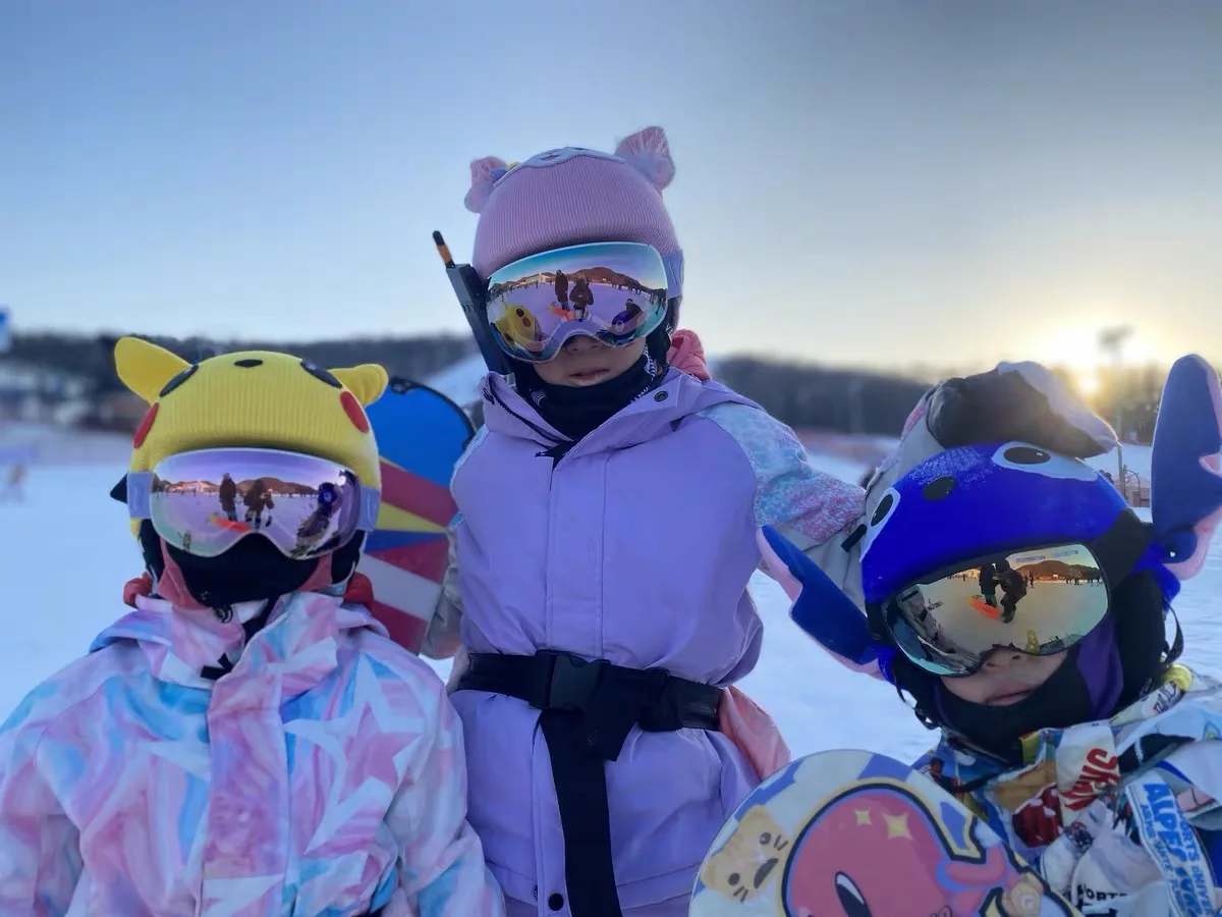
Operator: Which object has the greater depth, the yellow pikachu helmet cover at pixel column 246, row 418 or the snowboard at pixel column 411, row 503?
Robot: snowboard
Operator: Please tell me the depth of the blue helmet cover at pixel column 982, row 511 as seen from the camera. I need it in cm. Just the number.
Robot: 98.8
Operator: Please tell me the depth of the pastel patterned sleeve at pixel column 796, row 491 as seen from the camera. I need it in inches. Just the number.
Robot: 46.0
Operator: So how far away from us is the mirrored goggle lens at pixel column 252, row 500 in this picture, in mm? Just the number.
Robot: 1089
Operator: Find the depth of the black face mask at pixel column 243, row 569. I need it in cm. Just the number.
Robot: 110.2
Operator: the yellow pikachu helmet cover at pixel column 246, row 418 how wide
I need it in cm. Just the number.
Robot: 23.3
